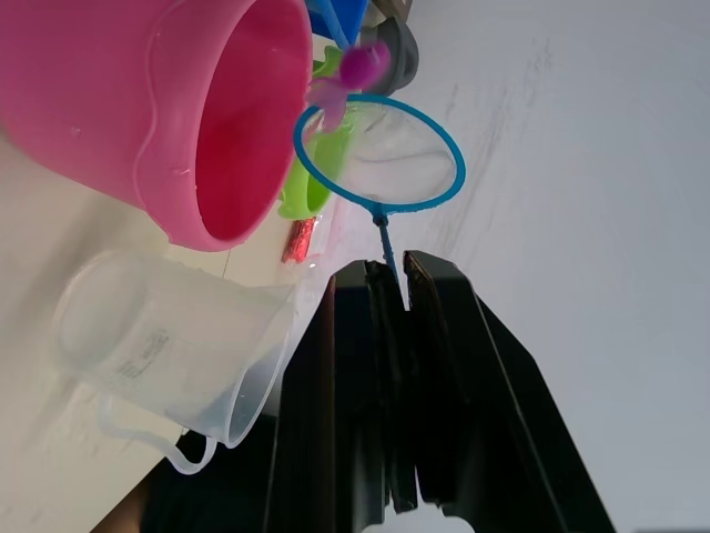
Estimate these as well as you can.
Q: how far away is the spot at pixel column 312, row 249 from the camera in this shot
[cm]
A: It's about 62.8 cm away.
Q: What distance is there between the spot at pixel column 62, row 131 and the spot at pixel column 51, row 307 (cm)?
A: Straight line: 12.7 cm.
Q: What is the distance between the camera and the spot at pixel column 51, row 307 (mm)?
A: Roughly 233 mm from the viewpoint.
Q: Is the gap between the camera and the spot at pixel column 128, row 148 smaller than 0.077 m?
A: no
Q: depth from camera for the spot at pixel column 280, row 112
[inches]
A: That's 7.9 in.
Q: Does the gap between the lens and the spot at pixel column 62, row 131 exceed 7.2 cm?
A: yes
